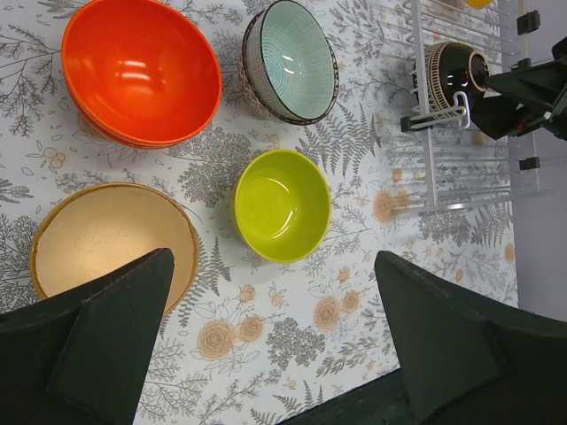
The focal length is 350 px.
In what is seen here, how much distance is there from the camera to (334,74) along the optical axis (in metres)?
0.372

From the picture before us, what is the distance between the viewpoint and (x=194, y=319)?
0.346 meters

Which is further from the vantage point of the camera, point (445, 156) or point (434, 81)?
point (445, 156)

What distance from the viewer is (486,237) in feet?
2.079

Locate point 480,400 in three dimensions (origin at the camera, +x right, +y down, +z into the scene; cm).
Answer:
(4.4, 4.0, 7.4)

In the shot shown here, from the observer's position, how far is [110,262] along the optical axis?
29.7 centimetres

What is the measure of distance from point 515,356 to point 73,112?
0.340 meters

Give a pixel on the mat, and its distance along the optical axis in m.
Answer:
(275, 354), 0.393 m

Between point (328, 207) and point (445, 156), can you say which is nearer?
point (328, 207)

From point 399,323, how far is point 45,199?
0.949 feet

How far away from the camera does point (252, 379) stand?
1.238 ft

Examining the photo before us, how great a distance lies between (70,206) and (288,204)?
0.222 metres

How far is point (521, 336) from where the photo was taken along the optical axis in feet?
0.202

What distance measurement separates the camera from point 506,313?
80 millimetres

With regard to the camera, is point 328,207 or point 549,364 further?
point 328,207

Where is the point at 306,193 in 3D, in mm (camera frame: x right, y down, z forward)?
(33, -25, 387)

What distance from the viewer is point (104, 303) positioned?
3.63 inches

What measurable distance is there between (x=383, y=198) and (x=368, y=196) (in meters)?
0.030
